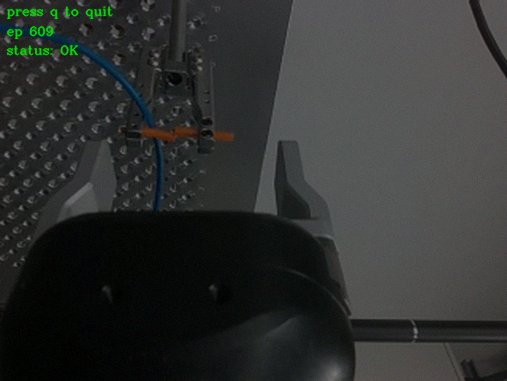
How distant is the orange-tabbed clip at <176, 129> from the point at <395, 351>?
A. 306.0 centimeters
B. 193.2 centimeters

B

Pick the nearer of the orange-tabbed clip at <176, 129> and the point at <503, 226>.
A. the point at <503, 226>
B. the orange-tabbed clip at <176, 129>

B

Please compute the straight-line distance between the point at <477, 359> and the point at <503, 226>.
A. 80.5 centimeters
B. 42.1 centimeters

A

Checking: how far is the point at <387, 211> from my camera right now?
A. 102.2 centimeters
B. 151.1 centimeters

B

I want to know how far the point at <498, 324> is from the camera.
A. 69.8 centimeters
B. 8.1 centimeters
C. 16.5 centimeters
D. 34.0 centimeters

A

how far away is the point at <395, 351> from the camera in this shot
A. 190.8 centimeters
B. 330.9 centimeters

A

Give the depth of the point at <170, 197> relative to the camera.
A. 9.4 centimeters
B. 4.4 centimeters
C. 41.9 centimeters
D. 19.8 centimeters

C

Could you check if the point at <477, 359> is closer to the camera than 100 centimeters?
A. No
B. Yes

A

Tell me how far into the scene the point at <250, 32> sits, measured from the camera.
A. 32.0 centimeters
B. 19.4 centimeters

A

